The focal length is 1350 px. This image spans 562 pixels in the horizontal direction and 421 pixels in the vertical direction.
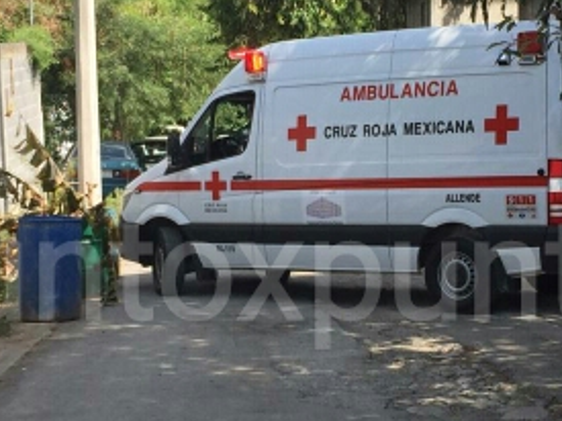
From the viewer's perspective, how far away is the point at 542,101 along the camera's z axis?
1165cm

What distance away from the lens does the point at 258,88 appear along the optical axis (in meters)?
13.4

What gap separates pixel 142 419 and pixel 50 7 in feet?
131

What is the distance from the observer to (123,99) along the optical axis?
38.8 metres

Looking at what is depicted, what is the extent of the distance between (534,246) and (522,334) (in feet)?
3.47

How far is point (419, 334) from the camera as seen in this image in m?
11.2

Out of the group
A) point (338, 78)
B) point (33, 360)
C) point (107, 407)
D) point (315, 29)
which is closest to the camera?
point (107, 407)

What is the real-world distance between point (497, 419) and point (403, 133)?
4.83m

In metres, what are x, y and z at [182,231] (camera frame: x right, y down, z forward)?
(-1.00, 0.22, 14.06)

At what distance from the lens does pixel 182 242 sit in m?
14.1

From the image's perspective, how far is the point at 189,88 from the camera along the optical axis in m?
40.4

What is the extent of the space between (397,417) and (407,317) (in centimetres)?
409

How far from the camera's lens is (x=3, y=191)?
13.6 m

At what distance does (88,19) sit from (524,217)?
22.9 feet

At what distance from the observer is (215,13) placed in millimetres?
28235

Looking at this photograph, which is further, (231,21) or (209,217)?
(231,21)

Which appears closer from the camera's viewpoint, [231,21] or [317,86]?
[317,86]

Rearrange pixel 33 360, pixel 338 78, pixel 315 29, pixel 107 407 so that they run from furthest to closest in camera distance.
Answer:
1. pixel 315 29
2. pixel 338 78
3. pixel 33 360
4. pixel 107 407

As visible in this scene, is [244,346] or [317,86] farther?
[317,86]

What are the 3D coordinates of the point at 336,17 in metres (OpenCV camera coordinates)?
(1.06, -3.68, 25.93)

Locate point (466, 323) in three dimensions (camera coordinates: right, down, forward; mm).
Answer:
(1621, 989, 11698)

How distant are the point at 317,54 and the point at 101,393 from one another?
16.5 ft

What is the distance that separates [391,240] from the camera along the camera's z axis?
12527 mm
